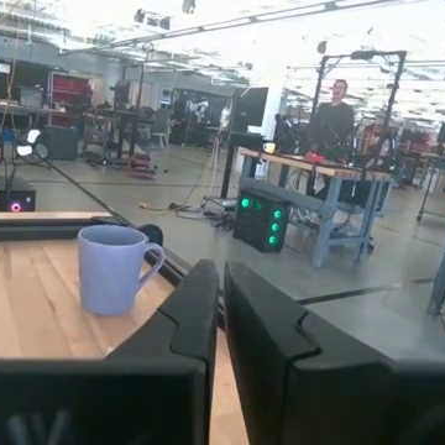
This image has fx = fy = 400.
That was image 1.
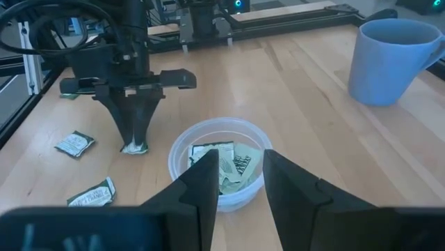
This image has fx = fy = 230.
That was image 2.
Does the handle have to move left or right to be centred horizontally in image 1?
Right
